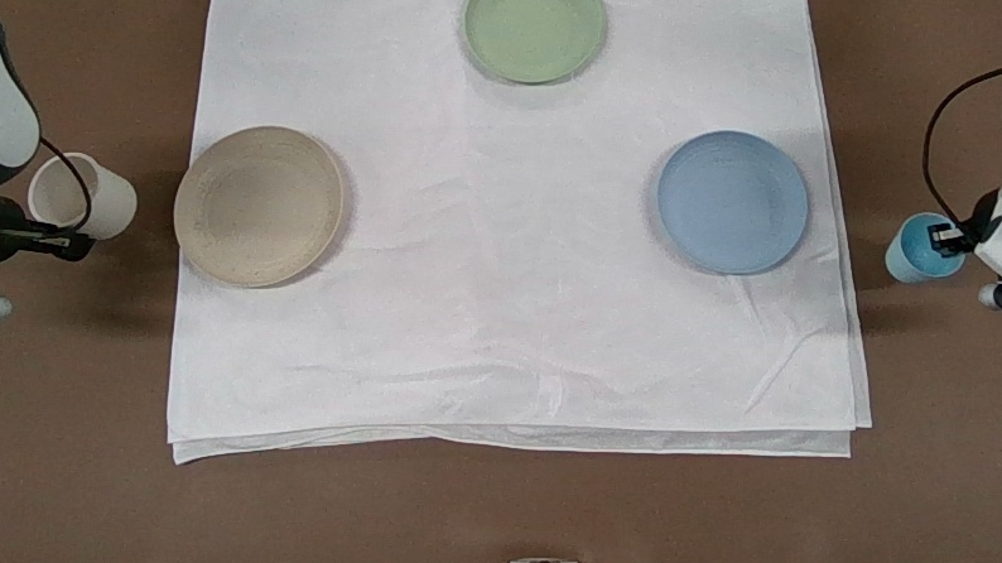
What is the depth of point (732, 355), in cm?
104.1
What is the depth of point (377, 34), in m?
1.212
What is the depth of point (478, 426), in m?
1.010
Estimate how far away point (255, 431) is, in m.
1.009
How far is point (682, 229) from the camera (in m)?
1.092
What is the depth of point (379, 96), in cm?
117.9
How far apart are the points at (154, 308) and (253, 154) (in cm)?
23.8
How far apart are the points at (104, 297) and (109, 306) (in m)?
0.015
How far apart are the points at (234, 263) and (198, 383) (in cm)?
15.5
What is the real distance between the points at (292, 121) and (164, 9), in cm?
28.9
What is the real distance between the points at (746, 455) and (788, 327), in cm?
16.5
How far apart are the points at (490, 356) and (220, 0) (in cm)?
66.4
